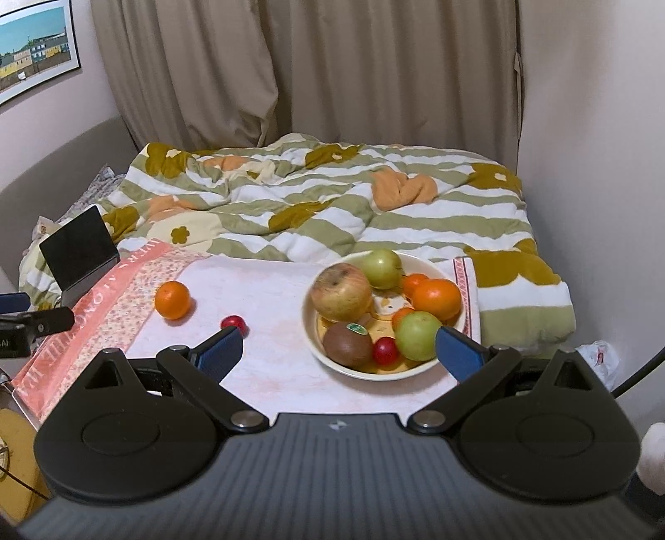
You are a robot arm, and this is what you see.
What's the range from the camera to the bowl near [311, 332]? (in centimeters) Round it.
36 cm

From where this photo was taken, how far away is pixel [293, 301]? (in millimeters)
428 mm

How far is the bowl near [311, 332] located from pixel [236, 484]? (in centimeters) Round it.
33 cm

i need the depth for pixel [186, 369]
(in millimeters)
76 mm

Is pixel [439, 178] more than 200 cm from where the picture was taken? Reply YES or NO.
NO

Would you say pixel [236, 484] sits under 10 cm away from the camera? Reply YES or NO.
YES

